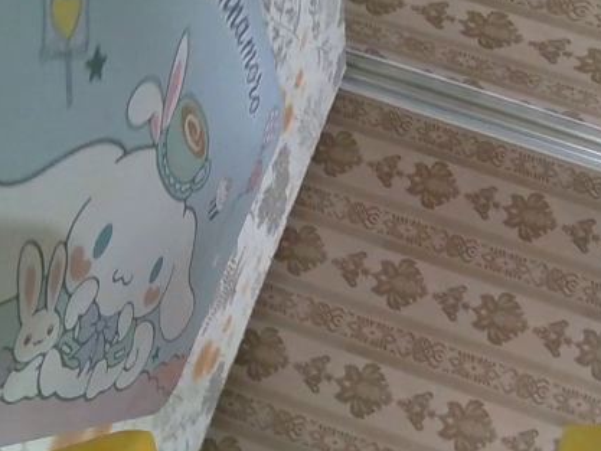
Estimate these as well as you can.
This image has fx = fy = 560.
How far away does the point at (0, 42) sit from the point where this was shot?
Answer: Around 8.2 cm
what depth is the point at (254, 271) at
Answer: Around 61.6 cm
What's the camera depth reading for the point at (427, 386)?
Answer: Around 67.6 cm
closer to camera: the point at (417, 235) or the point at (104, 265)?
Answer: The point at (104, 265)
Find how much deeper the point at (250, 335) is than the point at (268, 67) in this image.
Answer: Around 52.0 cm
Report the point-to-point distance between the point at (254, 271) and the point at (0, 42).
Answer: Around 54.0 cm
